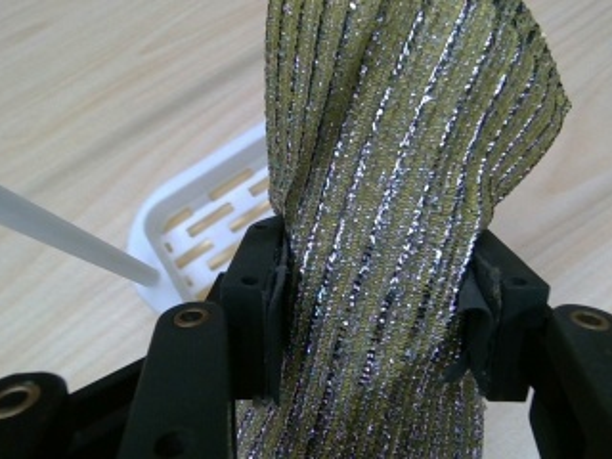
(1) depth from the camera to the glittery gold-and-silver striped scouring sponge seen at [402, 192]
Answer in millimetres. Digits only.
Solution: 79
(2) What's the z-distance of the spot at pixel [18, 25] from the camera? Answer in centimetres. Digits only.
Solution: 24.9
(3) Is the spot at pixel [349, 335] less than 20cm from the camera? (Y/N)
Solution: Y.
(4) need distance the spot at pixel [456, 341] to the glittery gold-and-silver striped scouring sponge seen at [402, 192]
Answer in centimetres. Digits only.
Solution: 3.2
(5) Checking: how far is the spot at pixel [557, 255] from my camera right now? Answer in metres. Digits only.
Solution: 0.172
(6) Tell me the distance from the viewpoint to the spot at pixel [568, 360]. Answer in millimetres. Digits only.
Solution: 60
